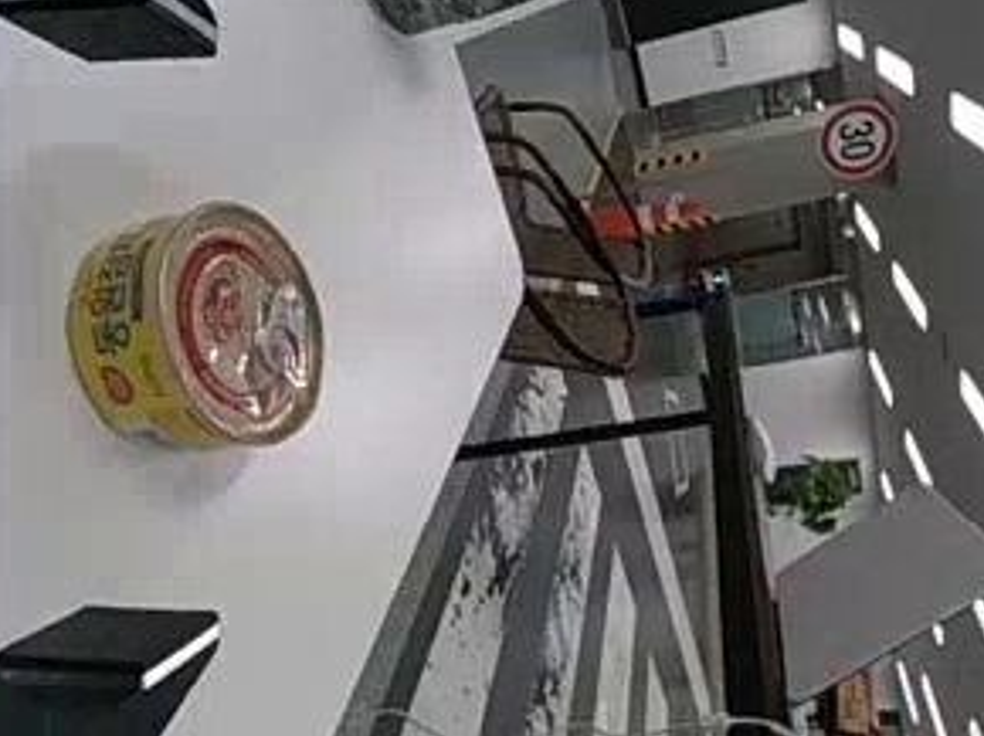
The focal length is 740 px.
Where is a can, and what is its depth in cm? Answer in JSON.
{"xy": [195, 317], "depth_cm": 21.1}
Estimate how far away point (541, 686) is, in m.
2.695
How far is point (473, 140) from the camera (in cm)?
56.7
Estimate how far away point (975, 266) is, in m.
5.494
